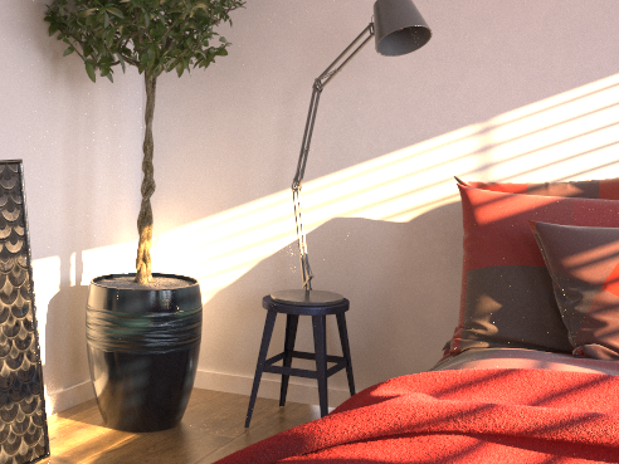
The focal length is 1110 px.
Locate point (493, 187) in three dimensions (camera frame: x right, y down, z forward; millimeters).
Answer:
(658, -158, 3998)

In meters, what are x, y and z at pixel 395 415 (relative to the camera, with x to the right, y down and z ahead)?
(0.18, 0.38, 2.31)

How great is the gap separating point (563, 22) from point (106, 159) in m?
1.89

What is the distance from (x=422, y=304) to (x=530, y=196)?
2.82 ft

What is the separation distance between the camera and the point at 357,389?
453 cm

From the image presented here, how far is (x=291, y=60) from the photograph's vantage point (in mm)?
4501

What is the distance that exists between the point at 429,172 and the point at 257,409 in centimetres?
117

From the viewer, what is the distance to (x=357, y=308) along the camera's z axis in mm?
4493

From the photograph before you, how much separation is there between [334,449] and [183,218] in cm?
248

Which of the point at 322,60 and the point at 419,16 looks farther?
the point at 322,60

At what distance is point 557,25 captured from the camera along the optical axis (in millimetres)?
4086

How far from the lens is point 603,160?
13.4ft

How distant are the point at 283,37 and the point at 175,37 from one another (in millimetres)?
558

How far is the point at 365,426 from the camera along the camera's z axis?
2.33 meters

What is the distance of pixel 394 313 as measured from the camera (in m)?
4.44

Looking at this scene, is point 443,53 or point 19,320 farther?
point 443,53

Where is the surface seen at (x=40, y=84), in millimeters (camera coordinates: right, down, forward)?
(-999, -548, 4103)

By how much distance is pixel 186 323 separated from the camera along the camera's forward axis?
161 inches

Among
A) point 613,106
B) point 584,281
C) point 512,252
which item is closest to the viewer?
point 584,281

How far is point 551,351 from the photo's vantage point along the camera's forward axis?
3.44 m

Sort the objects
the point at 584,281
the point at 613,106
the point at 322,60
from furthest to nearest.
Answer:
1. the point at 322,60
2. the point at 613,106
3. the point at 584,281

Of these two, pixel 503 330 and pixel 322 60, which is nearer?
pixel 503 330

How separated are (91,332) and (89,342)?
0.04 meters
